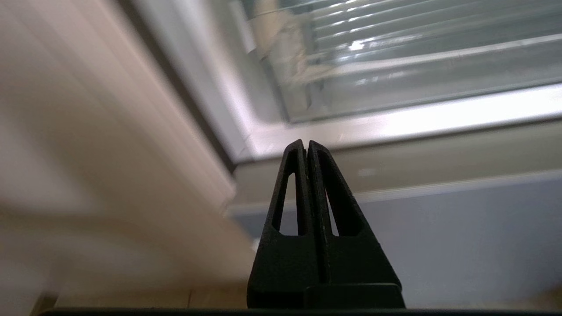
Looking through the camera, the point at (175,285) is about 899 mm away.
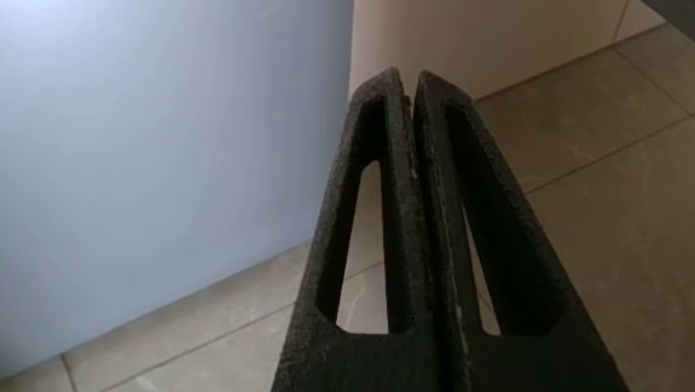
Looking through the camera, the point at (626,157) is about 1414 mm away.
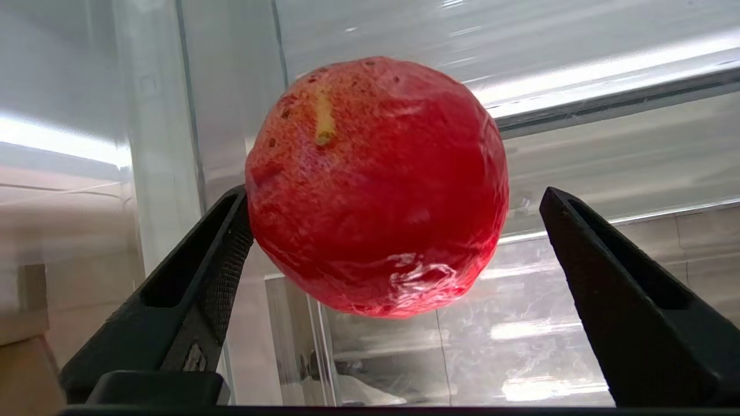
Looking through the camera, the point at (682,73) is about 202 mm away.
